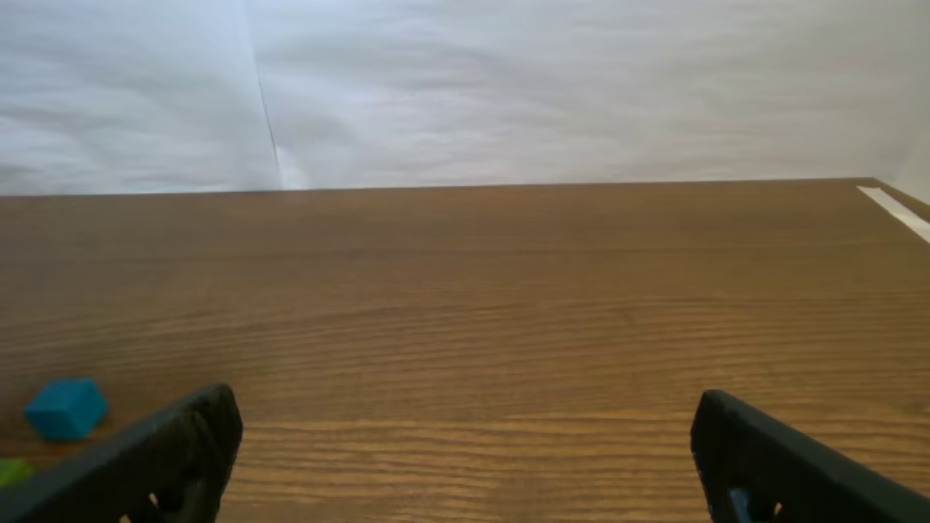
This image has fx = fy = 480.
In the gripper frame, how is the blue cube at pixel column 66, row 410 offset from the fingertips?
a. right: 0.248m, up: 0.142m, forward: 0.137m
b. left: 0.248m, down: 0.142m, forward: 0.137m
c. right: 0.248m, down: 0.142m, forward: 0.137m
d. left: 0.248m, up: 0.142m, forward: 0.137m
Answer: b.
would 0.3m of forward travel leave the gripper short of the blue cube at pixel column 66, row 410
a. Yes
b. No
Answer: b.
